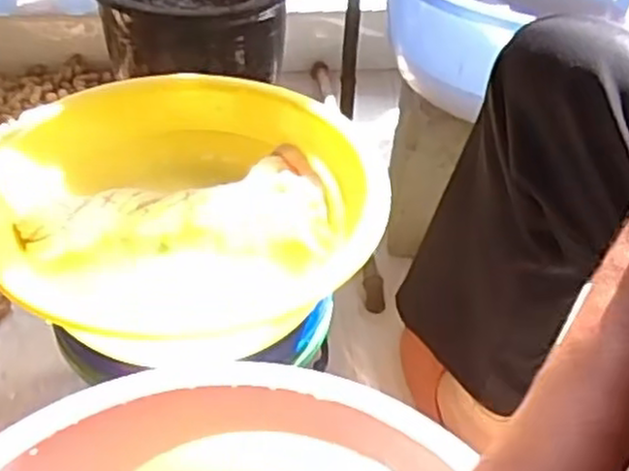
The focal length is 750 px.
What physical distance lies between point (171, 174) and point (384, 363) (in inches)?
14.87

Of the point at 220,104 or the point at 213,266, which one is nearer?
the point at 213,266

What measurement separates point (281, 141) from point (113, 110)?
6.88 inches

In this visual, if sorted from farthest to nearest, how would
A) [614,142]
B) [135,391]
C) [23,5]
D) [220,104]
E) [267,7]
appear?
[23,5], [267,7], [220,104], [614,142], [135,391]

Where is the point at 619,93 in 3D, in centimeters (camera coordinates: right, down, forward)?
(19.4, -9.0, 47.7)

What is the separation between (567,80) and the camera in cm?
50.5

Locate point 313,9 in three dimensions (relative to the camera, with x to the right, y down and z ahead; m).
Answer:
(-0.002, -0.406, 1.344)

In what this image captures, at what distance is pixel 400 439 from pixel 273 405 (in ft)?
0.26

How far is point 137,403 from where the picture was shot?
17.29 inches

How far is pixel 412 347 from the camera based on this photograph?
81.1cm

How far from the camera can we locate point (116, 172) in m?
0.78

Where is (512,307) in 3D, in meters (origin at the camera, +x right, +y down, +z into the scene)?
(0.164, 0.060, 0.621)

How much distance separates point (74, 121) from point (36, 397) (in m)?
0.34

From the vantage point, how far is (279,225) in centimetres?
70.7

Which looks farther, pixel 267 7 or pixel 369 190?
pixel 267 7

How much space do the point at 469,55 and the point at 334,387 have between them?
506 millimetres

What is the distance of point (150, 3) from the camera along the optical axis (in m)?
0.91

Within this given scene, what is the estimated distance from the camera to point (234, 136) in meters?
0.79

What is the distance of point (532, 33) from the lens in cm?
53.2

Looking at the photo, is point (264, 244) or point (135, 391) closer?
point (135, 391)

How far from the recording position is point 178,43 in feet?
2.95

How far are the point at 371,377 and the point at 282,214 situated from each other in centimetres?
33.5

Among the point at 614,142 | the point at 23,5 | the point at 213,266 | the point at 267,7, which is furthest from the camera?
the point at 23,5
